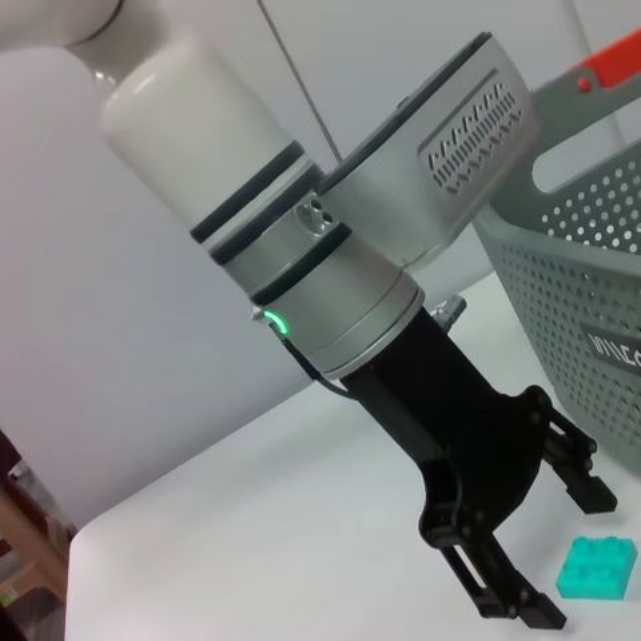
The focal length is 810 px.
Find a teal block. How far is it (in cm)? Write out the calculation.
Position in the image: (596, 568)
Endpoints: (562, 565), (631, 569)
Span in the image = √((631 - 562)² + (569 - 565)²) = 69 px
True span ≈ 3.3 cm
Depth = focal length · true span / span in the image = 810 · 3.3 / 69 = 38.7 cm
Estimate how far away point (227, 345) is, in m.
0.76
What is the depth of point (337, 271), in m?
0.32
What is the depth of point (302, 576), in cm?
50.3
